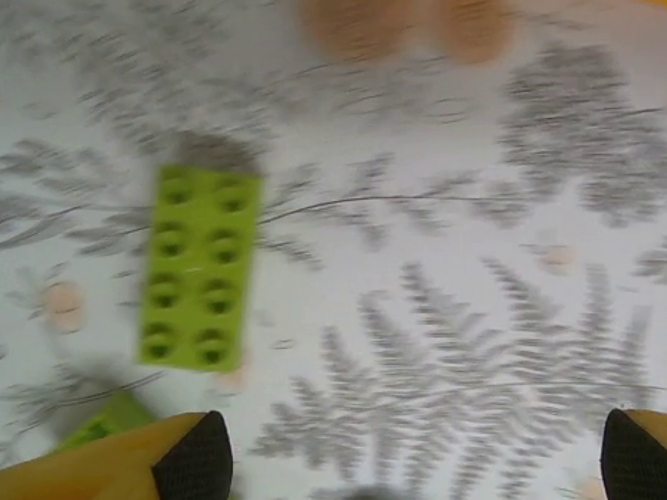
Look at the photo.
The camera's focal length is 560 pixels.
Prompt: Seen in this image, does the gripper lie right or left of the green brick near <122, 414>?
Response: Right.

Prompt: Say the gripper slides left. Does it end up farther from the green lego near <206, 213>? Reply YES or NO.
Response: NO.

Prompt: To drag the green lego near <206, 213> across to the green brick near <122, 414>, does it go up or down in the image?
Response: Down.

